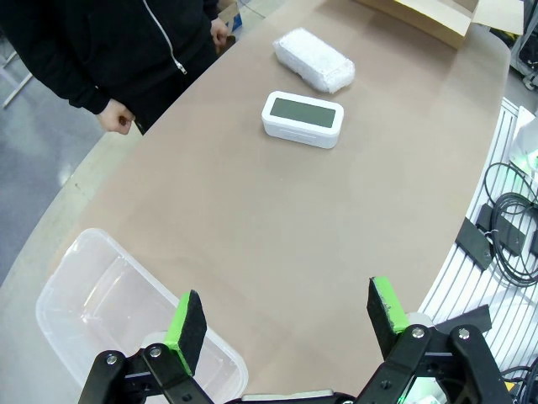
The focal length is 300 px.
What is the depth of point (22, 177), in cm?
165.6
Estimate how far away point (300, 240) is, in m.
0.48
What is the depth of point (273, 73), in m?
0.59
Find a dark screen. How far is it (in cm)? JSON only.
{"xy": [304, 119], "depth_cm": 49.6}
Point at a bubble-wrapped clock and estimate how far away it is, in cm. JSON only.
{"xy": [313, 60], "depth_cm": 52.9}
